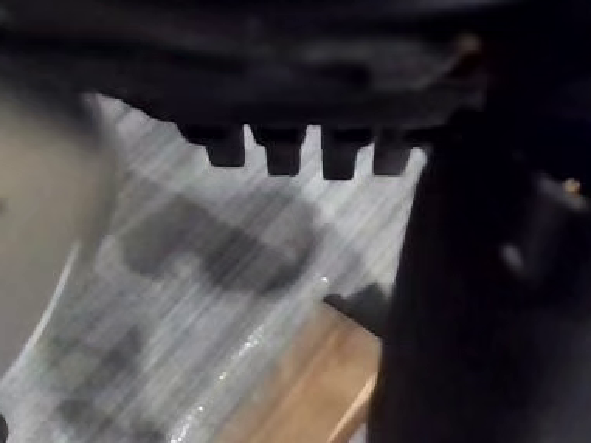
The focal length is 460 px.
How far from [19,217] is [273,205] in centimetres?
68.0

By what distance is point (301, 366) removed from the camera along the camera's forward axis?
2.211 ft

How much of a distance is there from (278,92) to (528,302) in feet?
0.128

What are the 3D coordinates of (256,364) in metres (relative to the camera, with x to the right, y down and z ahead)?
(-0.060, 0.225, 0.742)

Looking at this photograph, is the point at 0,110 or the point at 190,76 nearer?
the point at 190,76

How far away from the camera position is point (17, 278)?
0.326 feet

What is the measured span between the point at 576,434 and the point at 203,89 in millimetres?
56

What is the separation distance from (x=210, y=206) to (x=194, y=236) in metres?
0.051

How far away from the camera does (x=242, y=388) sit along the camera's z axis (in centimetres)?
72.8

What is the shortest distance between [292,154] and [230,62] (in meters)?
0.074

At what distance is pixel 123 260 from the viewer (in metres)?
0.686

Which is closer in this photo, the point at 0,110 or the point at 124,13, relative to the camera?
the point at 124,13

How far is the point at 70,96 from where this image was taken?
0.324 feet

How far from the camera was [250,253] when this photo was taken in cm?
77.8

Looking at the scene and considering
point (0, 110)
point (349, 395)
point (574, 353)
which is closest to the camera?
point (574, 353)

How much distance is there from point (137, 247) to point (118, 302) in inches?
3.46

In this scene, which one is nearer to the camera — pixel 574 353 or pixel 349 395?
pixel 574 353

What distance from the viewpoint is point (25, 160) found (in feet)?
0.295

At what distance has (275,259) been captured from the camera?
80.4cm

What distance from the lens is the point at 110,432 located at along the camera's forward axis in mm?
753

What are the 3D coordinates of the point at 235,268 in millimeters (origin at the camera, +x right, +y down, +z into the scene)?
(-100, 78, 772)

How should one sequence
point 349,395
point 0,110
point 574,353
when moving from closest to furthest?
point 574,353
point 0,110
point 349,395

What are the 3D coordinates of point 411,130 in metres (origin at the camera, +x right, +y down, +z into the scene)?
(0.022, -0.017, 0.085)
